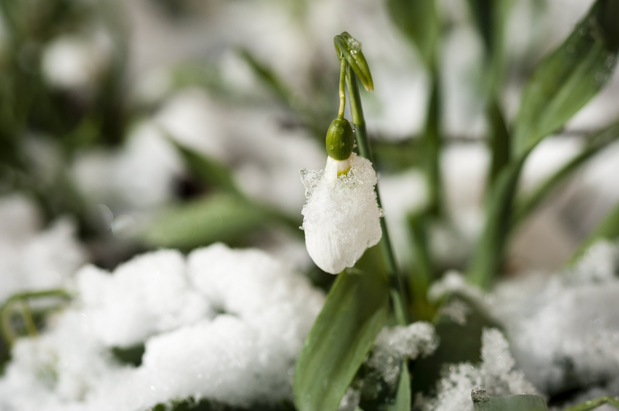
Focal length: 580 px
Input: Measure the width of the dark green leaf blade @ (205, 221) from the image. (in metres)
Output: Probably around 0.012 m.
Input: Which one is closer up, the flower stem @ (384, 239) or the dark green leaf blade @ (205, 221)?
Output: Looks like the flower stem.
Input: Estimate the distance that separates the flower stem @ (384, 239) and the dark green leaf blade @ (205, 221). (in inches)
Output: 3.2 in
